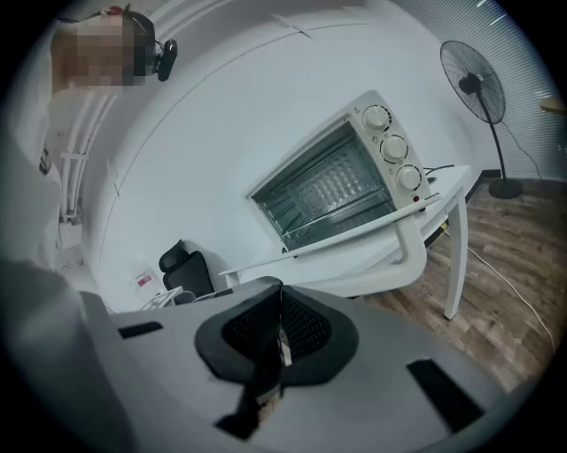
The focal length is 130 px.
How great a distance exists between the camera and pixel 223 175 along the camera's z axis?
807mm

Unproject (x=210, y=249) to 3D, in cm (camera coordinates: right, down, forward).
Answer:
(-54.2, 19.9, 91.9)

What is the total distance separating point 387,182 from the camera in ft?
0.71

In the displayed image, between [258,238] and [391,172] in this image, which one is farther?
[258,238]

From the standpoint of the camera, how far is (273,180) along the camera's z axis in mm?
349

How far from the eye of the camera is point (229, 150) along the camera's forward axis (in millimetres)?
772

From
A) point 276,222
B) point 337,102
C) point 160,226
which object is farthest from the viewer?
point 160,226

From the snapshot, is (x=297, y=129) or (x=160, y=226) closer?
(x=297, y=129)

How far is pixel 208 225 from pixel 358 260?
3.069ft

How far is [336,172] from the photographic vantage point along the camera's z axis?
0.47 meters

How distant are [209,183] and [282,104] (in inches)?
27.74

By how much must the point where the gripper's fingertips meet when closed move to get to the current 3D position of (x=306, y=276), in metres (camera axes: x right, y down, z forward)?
(0.065, 0.082, 0.212)

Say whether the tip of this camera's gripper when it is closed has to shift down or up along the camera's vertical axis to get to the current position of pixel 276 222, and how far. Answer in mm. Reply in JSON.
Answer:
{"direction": "up", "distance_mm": 53}

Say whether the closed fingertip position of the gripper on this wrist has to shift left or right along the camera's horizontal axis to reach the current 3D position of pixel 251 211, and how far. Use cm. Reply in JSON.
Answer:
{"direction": "left", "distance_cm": 9.0}

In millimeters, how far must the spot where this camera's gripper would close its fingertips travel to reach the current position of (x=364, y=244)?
250

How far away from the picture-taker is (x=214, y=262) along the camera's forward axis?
3.079 feet

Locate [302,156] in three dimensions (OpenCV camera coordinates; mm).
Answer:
(44, -151, 284)

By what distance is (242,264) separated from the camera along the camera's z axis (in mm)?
919

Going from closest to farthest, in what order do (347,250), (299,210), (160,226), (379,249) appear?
(379,249), (347,250), (299,210), (160,226)

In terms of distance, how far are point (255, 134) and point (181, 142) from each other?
60.1 cm

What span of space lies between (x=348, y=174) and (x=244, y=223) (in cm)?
66.6

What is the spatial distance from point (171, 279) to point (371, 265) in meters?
1.33

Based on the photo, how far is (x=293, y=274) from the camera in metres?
0.36

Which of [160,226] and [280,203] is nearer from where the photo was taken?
[280,203]

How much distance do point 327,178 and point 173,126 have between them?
1.24 m

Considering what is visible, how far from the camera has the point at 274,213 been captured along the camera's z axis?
0.43 metres

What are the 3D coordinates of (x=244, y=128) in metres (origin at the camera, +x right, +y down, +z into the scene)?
(-0.243, -0.602, 0.737)
